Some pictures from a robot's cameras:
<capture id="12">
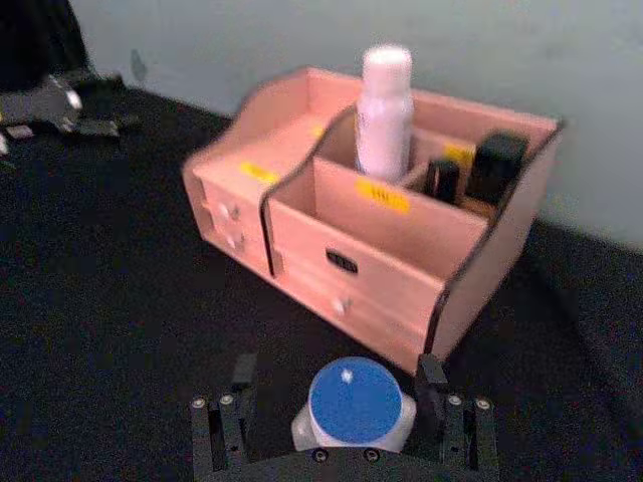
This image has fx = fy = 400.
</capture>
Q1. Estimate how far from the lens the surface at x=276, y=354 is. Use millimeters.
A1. 317

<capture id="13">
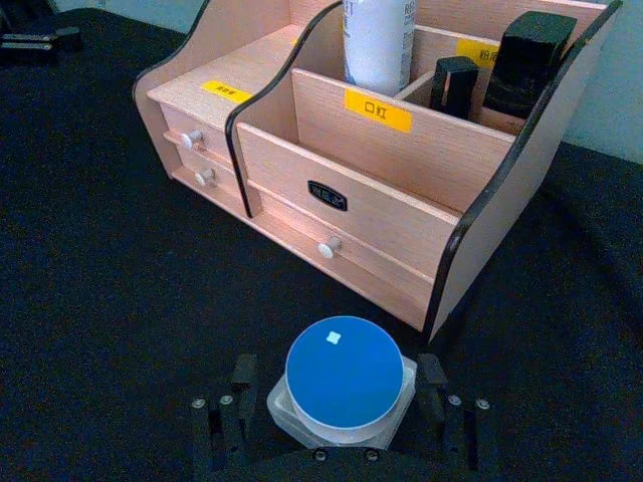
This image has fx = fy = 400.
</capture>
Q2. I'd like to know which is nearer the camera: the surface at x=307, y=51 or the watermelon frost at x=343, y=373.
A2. watermelon frost at x=343, y=373

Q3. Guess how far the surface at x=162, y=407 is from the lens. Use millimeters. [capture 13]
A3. 229

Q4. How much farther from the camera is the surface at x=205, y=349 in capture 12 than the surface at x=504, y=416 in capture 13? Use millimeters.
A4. 113

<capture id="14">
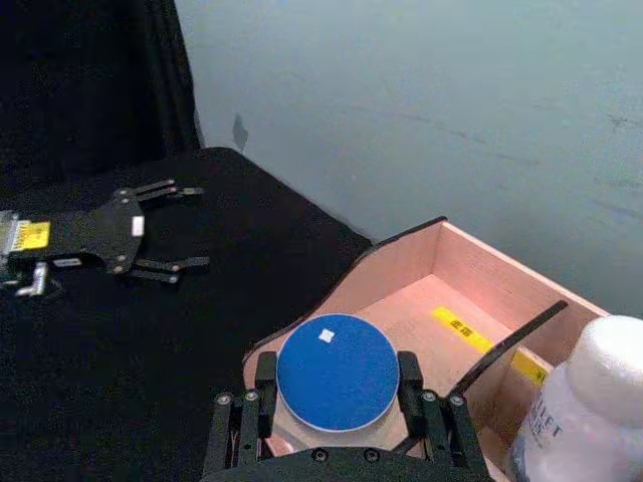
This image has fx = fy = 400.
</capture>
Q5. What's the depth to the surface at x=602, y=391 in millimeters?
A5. 146

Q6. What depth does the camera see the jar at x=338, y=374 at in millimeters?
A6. 150

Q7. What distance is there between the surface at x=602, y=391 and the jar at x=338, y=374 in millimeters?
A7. 98

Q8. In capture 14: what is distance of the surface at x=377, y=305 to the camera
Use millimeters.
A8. 318

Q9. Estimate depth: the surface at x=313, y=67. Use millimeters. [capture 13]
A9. 294

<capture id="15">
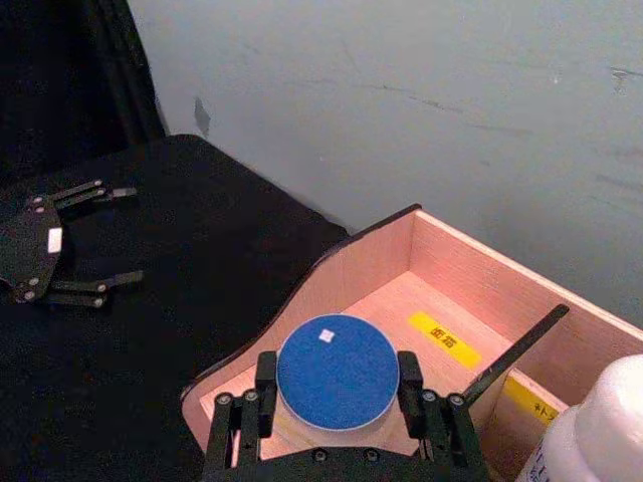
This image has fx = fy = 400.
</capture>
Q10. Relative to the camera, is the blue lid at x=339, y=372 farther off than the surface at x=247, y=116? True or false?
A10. False

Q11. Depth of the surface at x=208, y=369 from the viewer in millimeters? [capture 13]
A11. 242

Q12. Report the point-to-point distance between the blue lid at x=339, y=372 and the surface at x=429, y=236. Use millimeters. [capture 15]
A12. 143

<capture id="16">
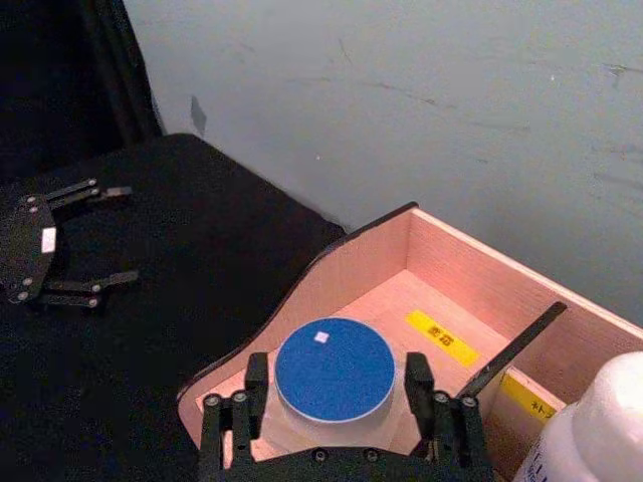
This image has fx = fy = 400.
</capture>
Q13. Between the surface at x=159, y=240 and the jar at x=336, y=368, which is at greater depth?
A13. surface at x=159, y=240

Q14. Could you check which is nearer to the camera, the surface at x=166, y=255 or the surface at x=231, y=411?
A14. surface at x=231, y=411

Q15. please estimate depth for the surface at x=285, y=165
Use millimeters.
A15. 541

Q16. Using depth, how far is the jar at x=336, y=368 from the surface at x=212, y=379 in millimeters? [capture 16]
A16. 105

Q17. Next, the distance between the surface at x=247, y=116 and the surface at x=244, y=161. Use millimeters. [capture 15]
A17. 96

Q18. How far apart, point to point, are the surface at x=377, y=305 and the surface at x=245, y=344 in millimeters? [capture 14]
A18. 152

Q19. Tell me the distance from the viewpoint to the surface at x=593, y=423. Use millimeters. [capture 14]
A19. 153

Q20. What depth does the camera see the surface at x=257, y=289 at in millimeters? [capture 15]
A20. 416

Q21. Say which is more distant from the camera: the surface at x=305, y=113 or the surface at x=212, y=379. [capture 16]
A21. surface at x=305, y=113

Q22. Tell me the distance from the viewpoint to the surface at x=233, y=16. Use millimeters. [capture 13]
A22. 345

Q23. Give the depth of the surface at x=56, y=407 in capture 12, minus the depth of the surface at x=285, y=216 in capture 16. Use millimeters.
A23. -224

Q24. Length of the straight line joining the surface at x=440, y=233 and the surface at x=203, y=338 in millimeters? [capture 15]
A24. 238

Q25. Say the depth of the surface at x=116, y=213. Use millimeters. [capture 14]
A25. 333

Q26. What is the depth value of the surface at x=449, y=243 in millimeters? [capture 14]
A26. 320

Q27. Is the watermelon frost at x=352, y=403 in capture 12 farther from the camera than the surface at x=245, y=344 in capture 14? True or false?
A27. False

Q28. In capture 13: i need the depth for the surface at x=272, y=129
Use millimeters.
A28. 291

